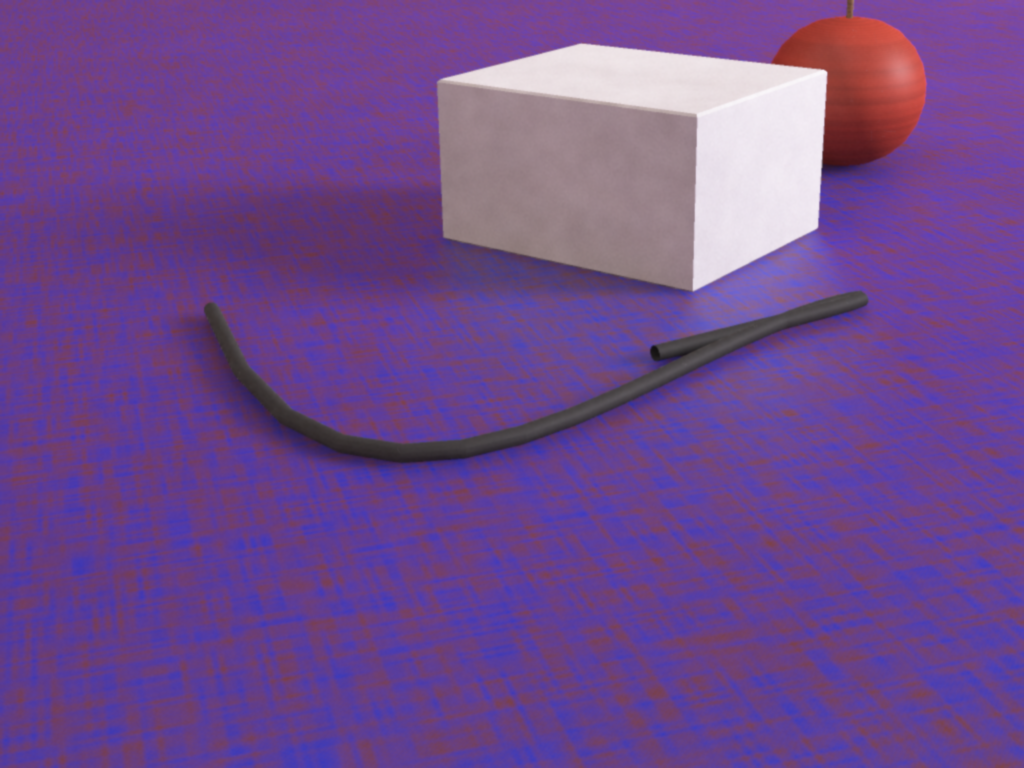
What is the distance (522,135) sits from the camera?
0.47 meters

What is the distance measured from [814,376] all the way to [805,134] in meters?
0.13

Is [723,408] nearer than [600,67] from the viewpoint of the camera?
Yes

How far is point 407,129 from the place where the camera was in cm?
66.3

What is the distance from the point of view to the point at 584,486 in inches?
12.99

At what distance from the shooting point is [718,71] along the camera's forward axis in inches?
19.19

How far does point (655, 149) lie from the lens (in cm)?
44.1

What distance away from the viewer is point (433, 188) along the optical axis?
0.57 meters

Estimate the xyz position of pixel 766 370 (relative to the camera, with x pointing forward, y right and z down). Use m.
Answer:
(0.391, 0.067, -0.004)

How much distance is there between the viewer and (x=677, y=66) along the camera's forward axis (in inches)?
19.57

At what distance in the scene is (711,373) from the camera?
0.39 m

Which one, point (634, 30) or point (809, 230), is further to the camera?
point (634, 30)

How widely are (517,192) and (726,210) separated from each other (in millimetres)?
69

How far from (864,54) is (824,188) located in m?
0.05

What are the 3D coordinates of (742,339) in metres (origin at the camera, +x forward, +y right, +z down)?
(0.403, 0.063, -0.012)

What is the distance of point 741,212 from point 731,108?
35mm

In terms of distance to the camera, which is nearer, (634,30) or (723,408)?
(723,408)
